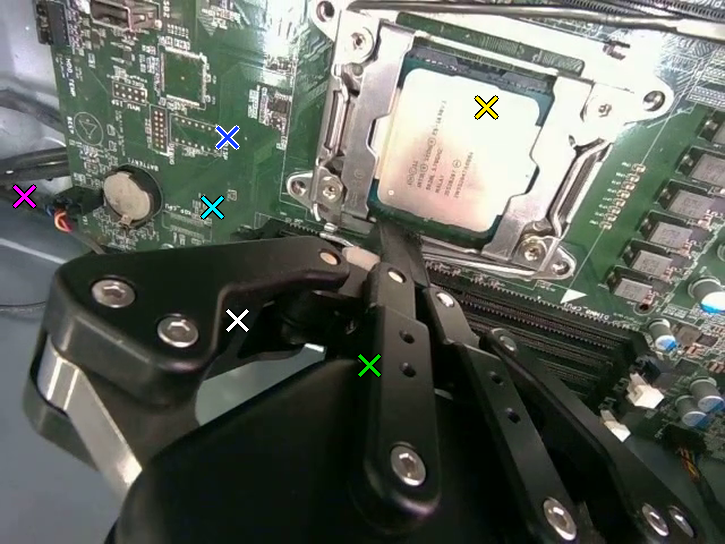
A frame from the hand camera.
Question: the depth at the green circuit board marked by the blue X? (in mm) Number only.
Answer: 158

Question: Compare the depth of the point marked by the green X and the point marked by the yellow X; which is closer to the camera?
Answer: point marked by the green X

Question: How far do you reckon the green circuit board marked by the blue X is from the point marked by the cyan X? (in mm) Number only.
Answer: 30

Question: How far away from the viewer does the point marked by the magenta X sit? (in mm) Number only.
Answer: 214

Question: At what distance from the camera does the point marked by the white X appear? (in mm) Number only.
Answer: 94

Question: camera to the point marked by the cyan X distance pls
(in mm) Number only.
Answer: 175

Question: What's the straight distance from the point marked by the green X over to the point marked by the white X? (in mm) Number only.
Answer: 30

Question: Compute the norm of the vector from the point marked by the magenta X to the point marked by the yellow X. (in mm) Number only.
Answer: 217

